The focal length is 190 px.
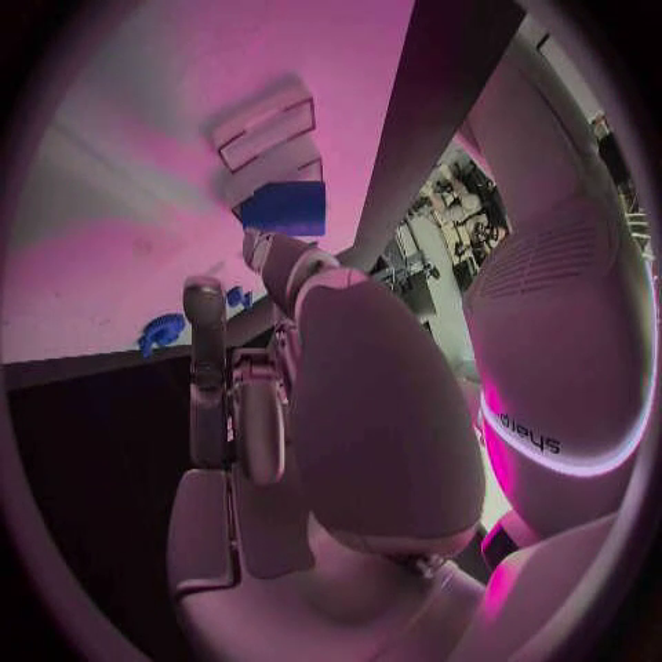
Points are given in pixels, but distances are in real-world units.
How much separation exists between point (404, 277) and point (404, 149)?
1.390 metres

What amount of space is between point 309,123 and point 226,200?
76 mm

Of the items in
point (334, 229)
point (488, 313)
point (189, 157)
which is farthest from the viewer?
point (334, 229)

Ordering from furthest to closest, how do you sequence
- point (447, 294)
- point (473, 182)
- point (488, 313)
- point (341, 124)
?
point (447, 294) > point (473, 182) > point (488, 313) > point (341, 124)

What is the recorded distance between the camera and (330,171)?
0.144 meters

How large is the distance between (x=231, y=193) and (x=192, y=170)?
2.9 centimetres

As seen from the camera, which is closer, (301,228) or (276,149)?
(276,149)

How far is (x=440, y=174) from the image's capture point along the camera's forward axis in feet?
4.780

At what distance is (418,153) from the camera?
16.5 centimetres

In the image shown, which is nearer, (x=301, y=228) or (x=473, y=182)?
(x=301, y=228)

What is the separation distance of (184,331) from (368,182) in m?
0.338

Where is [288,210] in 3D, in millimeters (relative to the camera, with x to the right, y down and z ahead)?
(-25, -64, 112)

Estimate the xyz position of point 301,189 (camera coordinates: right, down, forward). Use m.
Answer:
(-0.017, -0.076, 0.110)

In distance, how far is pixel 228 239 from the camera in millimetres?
153

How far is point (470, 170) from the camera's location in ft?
4.282

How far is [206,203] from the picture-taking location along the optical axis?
0.348 ft

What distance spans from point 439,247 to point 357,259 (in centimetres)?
237.1

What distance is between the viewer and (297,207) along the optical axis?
11.2 centimetres

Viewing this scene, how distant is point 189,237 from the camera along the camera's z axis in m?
0.122

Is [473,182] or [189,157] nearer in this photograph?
[189,157]

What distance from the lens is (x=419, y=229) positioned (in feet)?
7.181

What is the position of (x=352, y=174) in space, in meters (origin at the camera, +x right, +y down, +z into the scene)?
(0.026, -0.126, 0.160)
